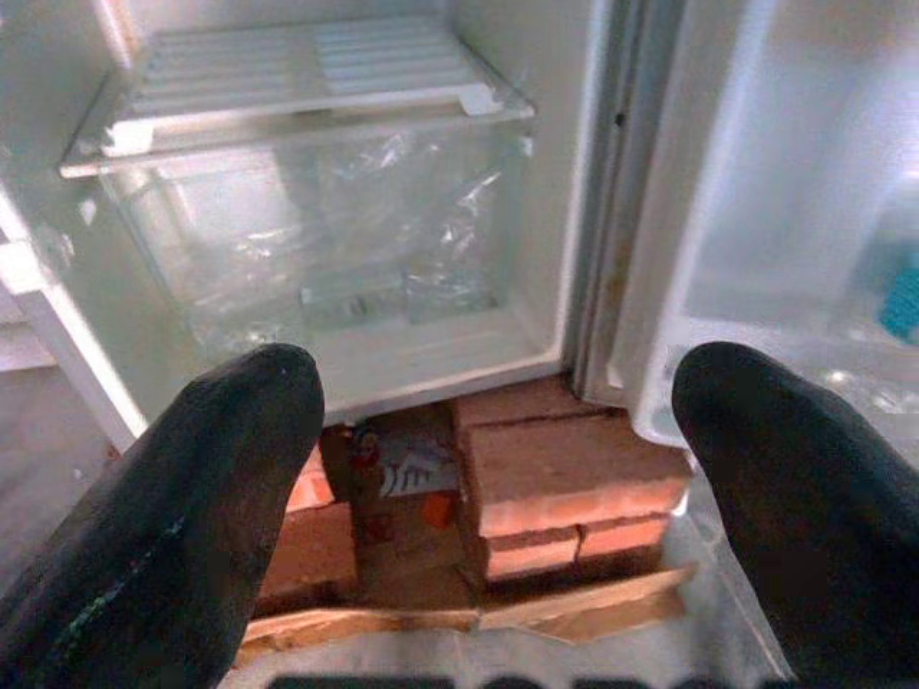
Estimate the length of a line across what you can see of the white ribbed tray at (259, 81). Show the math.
Real size ≈ 28.7 cm
Opposite edges: (122, 97), (475, 57)
Size in pixels = √((475 − 122)² + (97 − 57)²) = 355 px
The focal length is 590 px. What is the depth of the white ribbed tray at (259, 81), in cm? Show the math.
Depth = focal length × real size ÷ size in pixels = 590 × 28.7 ÷ 355 = 47.7 cm
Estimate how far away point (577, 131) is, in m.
0.443
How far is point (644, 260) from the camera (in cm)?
43.0
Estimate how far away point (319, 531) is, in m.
0.656
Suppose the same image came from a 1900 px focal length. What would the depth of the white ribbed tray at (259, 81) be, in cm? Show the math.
Depth = focal length × real size ÷ size in pixels = 1900 × 28.7 ÷ 355 = 153.6 cm
